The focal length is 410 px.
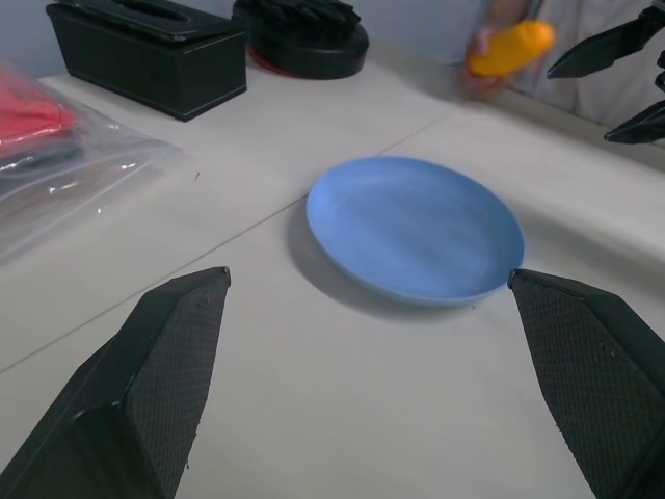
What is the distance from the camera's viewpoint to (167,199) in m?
0.373

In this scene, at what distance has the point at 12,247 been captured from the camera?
305 millimetres

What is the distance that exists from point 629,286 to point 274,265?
308 mm

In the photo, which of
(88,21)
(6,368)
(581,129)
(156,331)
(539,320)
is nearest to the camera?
(156,331)

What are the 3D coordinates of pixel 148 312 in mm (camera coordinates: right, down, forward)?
(-32, 11, 71)

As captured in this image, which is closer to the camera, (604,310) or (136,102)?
(604,310)

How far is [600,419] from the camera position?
0.227 ft

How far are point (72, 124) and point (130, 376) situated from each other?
40.9cm

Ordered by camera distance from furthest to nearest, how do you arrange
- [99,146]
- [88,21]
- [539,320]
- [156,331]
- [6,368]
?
1. [88,21]
2. [99,146]
3. [6,368]
4. [539,320]
5. [156,331]

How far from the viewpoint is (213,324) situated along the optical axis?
0.297 ft

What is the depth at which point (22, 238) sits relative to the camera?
0.311 metres

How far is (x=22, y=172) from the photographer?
32.9cm

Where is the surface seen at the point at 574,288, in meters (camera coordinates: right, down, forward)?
(0.048, 0.007, 0.080)

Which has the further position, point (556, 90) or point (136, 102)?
point (556, 90)

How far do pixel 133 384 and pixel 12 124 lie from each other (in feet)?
1.308

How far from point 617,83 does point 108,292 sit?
0.683m

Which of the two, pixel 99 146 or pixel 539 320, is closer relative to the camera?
pixel 539 320

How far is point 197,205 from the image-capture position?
0.372m

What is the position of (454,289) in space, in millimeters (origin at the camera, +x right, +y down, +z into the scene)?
(95, 30, 321)

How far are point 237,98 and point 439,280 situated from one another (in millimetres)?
377

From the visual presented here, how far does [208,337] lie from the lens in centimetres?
8.7

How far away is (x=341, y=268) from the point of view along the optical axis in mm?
308

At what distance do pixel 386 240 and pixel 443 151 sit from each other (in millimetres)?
206
